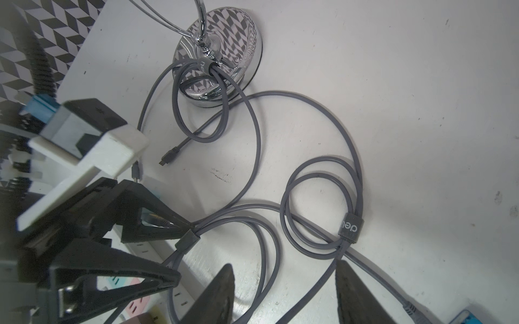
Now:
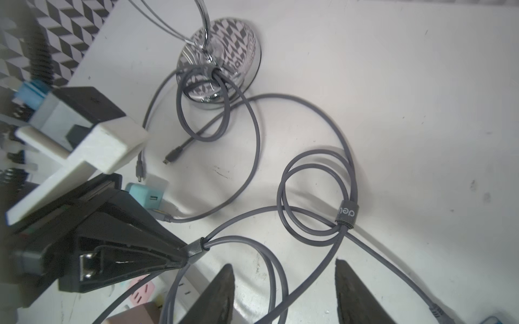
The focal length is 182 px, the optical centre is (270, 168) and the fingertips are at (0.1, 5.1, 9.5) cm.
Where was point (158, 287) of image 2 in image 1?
[153, 298]
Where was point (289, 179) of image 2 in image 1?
[294, 189]
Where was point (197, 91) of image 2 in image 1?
[195, 87]
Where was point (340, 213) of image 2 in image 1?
[342, 227]
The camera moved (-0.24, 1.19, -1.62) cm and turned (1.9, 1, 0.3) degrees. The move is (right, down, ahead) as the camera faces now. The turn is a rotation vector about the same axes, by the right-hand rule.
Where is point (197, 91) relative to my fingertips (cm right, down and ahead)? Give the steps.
In image 1: (195, 87)
Lens distortion: small
With the camera's turn undone = (195, 87) rotated by (-1.9, -1, -0.3) degrees = (192, 94)
Shift in x = 192 - 197 = -5 px, too small to triangulate
Estimated depth ~ 27.6 cm
Right of the camera ~ -11.1 cm
Down from the camera ~ -10.9 cm
Offset = (right, down, depth) - fingertips = (-11.1, -10.9, 27.6) - (0.1, 5.1, 9.5) = (-11.2, -16.0, 18.1) cm
If I closed now, would that point be between the fingertips? no
